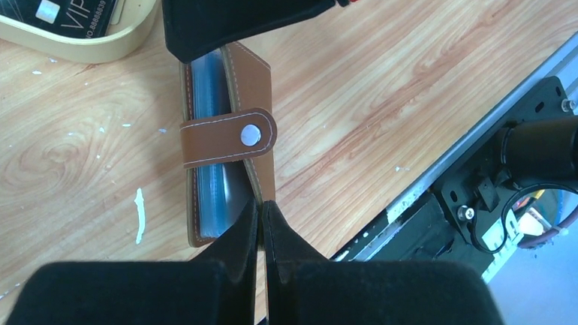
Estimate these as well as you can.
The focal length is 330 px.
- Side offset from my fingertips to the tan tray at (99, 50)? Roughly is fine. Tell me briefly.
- Roughly 8 centimetres left.
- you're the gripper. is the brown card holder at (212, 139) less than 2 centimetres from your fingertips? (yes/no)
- no
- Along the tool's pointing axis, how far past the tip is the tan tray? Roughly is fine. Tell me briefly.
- 7 centimetres from the fingertips.
